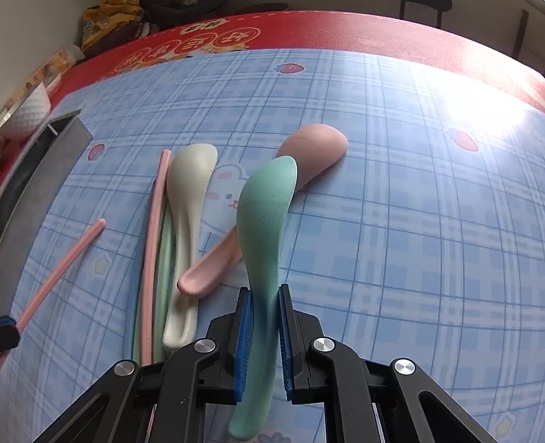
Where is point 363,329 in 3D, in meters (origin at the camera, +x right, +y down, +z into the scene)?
(0.045, 0.052, 0.114)

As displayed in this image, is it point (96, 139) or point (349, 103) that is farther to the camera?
point (96, 139)

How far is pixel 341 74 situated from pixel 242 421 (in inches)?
11.12

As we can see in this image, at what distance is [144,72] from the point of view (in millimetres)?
309

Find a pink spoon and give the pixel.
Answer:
(317,144)

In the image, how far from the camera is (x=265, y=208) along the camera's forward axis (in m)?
0.119

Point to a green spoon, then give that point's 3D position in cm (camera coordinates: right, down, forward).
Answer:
(268,207), at (-0.2, -0.7, 11.9)

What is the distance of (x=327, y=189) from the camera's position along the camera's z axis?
0.157m

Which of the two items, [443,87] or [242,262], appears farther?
[443,87]

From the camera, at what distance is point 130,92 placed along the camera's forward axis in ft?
0.924

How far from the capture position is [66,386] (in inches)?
4.35

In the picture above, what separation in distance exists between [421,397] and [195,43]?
47.2cm

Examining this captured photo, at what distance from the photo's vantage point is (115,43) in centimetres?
58.0

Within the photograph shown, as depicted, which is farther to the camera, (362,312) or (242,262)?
(242,262)

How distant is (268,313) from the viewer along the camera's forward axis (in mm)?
112

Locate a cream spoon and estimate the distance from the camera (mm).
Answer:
(188,190), 153 mm

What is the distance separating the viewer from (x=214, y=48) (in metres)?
0.306

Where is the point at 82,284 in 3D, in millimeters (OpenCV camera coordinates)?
(-139, 45, 149)

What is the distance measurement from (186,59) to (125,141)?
0.556 ft

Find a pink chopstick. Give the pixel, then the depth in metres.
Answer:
[152, 241], 0.142 metres

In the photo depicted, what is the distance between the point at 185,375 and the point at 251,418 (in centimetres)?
5.3
